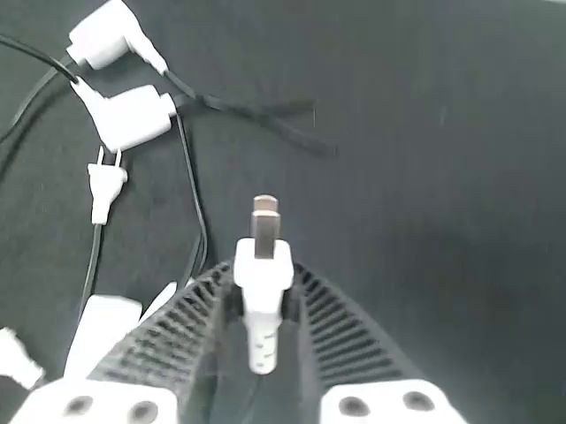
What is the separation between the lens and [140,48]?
12.28 inches

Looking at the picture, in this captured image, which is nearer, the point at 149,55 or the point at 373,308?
the point at 373,308

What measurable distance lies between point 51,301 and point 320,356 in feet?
0.77

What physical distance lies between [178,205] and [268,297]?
0.18 metres

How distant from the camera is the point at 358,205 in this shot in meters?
0.29

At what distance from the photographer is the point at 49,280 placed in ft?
0.87

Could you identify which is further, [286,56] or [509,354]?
[286,56]

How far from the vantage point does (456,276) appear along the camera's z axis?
0.904 feet

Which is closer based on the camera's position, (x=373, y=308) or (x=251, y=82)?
(x=373, y=308)

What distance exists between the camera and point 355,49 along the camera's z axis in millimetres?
330

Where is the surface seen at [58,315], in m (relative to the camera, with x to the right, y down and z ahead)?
(-0.141, 0.070, 0.259)

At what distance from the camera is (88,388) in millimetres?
75

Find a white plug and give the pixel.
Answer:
(263, 309)

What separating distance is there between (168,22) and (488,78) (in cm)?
26.4

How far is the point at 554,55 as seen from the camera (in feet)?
1.10

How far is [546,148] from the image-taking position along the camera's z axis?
30.7 centimetres

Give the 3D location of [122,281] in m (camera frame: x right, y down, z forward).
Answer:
(-0.103, 0.050, 0.267)

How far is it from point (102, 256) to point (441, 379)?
0.771 ft
